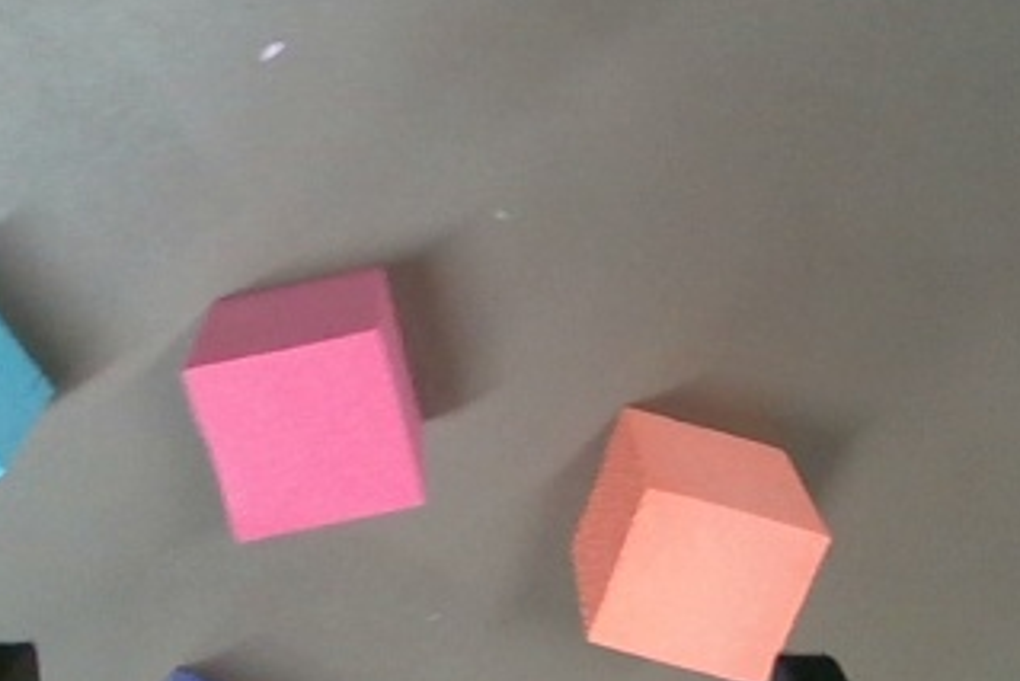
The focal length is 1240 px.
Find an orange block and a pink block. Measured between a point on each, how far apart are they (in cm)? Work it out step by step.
Orange block: at (701, 538), depth ≈ 39.1 cm
Pink block: at (295, 372), depth ≈ 36.6 cm
Offset across the image ≈ 13.6 cm
Depth offset = 39.1 - 36.6 = 2.5 cm
Straight-line distance = sqrt(offset across the image^2 + depth offset^2) = sqrt(13.6^2 + 2.5^2) = 13.8 cm
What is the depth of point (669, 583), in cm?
39.5
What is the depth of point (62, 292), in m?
0.416
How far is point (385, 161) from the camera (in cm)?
40.8
